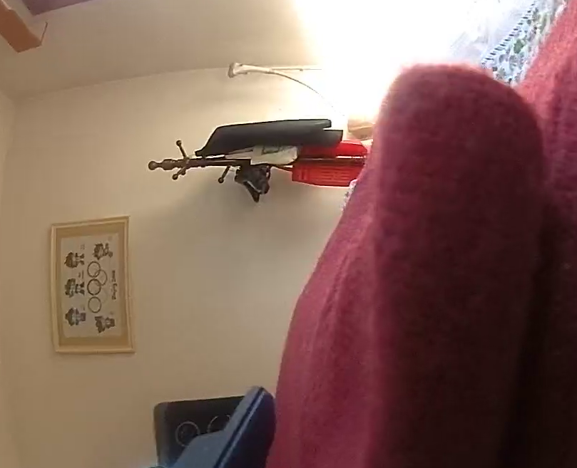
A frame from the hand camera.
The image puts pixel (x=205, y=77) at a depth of 2.9 metres.
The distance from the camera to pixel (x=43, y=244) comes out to 2.7 metres.
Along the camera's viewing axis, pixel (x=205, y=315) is 2.6 metres out.
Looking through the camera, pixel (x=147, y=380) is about 2.6 metres away.
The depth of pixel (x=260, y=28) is 2.5 metres.
